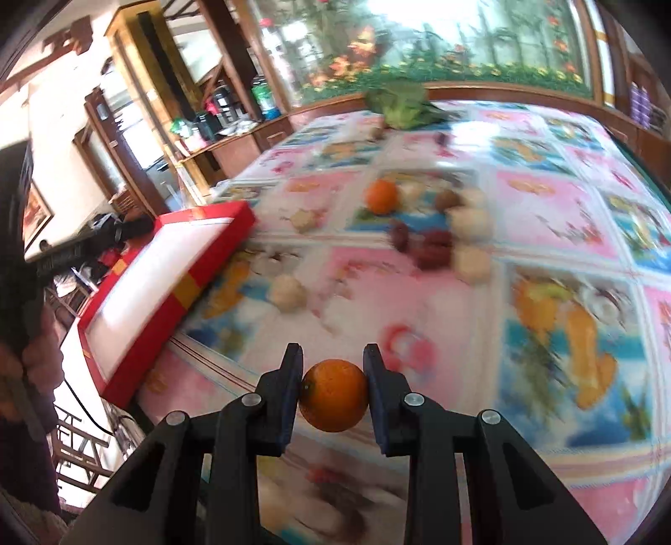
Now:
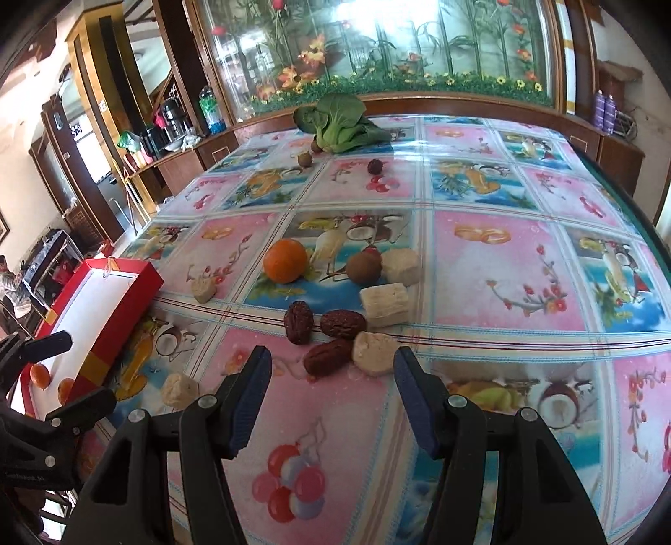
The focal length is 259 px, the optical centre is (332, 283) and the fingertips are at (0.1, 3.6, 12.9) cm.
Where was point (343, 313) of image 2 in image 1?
[437, 228]
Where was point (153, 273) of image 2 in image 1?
[250, 212]
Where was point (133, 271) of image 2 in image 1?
[223, 216]
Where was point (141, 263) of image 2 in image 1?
[236, 206]
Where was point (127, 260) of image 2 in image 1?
[218, 206]
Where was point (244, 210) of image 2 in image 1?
[327, 170]
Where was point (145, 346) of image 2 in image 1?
[241, 271]
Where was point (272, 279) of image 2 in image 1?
[371, 211]
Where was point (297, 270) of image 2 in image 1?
[393, 204]
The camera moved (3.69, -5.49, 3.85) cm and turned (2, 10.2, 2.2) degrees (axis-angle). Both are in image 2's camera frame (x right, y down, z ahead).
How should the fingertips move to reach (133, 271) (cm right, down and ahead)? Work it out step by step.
Same point in image 1: (223, 216)
Lens distortion: too large to triangulate
Depth by eye ≈ 23.6 cm
Right of the camera ≈ -23.3 cm
Down from the camera ≈ -1.4 cm
Offset = (right, down, depth) - fingertips = (-23.3, -1.4, 23.6) - (0.1, 3.6, 12.9) = (-23.4, -5.0, 10.7) cm
Between the fingers? no
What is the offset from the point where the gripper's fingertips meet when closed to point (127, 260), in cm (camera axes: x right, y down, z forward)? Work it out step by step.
Same point in image 1: (218, 206)
Lens distortion: too large to triangulate
Depth by eye ≈ 22.5 cm
Right of the camera ≈ -23.3 cm
Down from the camera ≈ -2.6 cm
Offset = (right, down, depth) - fingertips = (-23.3, -2.6, 22.5) - (0.1, 3.6, 12.9) = (-23.4, -6.2, 9.6) cm
Between the fingers? no
